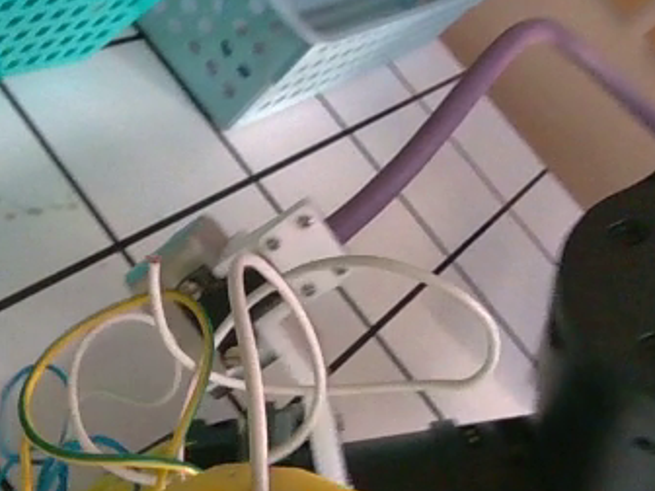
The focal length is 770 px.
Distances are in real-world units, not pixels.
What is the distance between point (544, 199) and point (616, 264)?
1.503 ft

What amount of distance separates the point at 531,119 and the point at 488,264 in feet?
0.75

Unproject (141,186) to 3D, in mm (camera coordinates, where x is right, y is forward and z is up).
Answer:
(-87, 353, 28)

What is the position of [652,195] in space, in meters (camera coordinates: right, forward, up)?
(0.066, 0.167, 0.010)

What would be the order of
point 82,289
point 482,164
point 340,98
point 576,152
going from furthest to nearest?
1. point 576,152
2. point 482,164
3. point 340,98
4. point 82,289

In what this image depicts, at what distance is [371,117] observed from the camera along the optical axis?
50.9cm

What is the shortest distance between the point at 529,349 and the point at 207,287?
33.7 centimetres

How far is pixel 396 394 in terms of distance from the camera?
1.272 feet

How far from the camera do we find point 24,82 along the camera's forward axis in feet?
1.11

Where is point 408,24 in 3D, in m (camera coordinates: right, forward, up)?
(0.046, 0.452, 0.128)

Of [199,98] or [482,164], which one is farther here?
[482,164]

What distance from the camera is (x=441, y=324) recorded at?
440 mm

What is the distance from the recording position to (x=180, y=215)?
1.176 feet

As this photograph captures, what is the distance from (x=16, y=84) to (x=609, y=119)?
49.0cm

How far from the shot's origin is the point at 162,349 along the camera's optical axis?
314mm

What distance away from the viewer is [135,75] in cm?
38.9

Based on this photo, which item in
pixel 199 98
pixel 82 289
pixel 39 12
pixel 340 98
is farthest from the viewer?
pixel 340 98

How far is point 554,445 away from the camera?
175 millimetres

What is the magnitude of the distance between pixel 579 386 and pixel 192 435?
0.13 m

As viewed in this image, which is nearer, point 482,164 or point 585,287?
point 585,287

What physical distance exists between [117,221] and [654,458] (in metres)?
0.25

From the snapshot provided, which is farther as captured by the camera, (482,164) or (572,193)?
(572,193)

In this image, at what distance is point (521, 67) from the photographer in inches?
26.60
